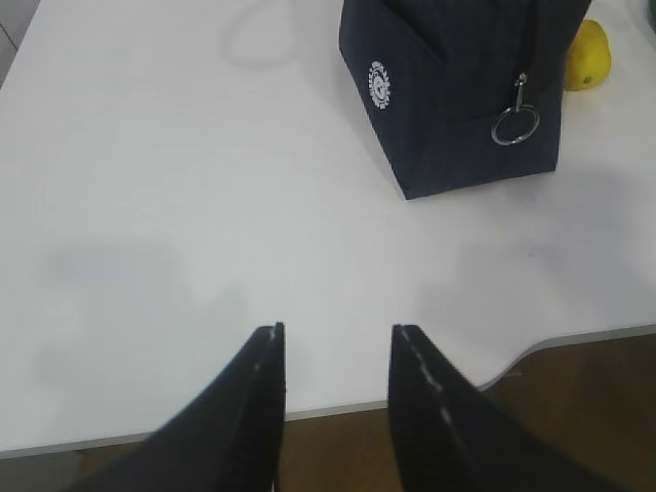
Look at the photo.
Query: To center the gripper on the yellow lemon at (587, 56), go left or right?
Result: Right, no doubt.
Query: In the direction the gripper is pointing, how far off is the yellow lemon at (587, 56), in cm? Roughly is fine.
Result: About 33 cm, forward only.
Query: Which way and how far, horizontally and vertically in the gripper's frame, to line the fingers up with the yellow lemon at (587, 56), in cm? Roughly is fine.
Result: In the tool frame, pointing the fingers straight at the yellow lemon at (587, 56) calls for a shift of 20 cm to the right and 6 cm up.
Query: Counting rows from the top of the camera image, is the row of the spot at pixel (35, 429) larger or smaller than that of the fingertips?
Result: The row number is larger for the spot at pixel (35, 429).
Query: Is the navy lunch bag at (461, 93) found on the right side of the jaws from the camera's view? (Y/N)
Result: Y
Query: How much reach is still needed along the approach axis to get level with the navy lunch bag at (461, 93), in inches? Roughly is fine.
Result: 8 in ahead.
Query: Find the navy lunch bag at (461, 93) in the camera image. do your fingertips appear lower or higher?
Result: In the camera image, the fingertips appear lower than the navy lunch bag at (461, 93).
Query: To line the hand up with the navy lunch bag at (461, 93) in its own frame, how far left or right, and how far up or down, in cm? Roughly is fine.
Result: The gripper should go 8 cm to the right and 4 cm up.
